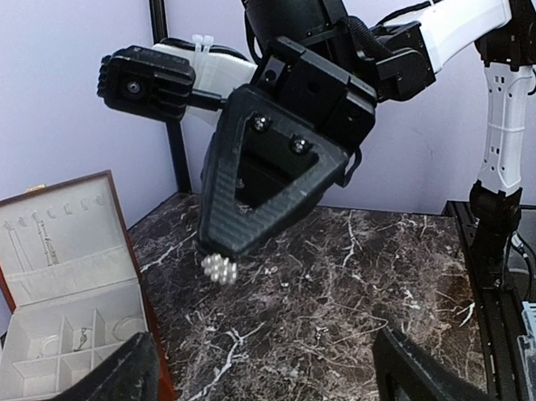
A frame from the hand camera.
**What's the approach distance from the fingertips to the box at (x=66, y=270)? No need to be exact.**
24 centimeters.

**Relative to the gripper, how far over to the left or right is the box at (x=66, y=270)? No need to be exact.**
Left 29 centimeters.

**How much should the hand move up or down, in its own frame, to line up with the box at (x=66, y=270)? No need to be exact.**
Down 19 centimeters.

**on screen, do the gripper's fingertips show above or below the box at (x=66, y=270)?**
Below.

